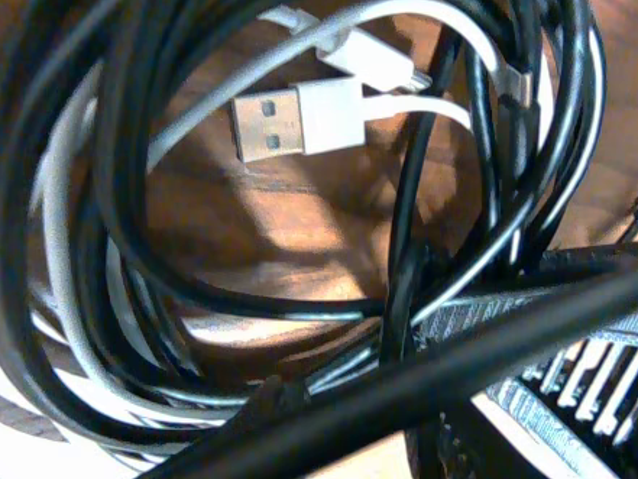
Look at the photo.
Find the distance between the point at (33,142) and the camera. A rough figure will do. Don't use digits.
Seven centimetres.
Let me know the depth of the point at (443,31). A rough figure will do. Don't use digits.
Ten centimetres.
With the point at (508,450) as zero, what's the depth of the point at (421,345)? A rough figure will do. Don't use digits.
Five centimetres.
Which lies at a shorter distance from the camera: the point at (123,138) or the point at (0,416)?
The point at (123,138).
